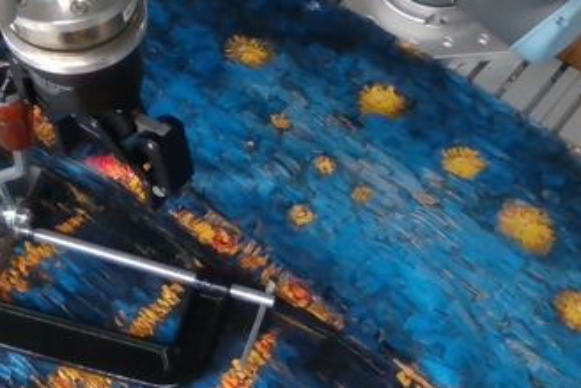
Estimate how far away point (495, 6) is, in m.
0.885
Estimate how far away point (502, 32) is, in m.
0.902
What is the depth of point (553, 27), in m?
0.851
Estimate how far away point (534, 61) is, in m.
0.903
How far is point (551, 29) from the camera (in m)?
0.853
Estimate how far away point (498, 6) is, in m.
0.880
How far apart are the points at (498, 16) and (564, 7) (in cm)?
7.2
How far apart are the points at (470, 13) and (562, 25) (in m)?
0.115
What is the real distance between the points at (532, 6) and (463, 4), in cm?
9.5
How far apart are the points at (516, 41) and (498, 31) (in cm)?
2.5
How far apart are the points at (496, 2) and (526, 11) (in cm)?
3.6
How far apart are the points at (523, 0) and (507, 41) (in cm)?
6.4
